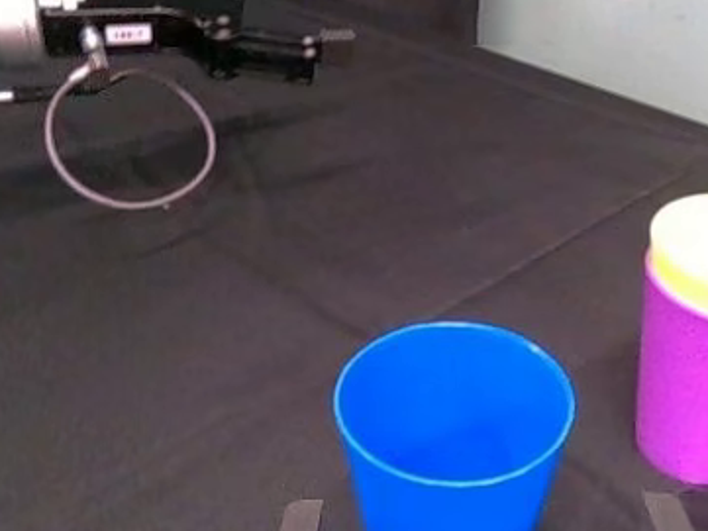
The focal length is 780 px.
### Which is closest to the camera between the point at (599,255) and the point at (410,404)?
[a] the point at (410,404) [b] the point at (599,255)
[a]

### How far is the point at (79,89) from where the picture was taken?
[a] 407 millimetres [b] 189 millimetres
[a]

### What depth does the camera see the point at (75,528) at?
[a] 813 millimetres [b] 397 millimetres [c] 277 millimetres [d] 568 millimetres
[c]

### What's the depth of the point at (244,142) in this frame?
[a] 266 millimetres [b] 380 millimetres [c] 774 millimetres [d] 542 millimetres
[d]

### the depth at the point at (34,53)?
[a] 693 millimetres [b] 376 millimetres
[b]

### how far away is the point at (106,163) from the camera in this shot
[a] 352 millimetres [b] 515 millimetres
[b]

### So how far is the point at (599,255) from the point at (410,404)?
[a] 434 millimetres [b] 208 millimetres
[b]

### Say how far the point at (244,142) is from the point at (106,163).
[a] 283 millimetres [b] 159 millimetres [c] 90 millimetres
[c]

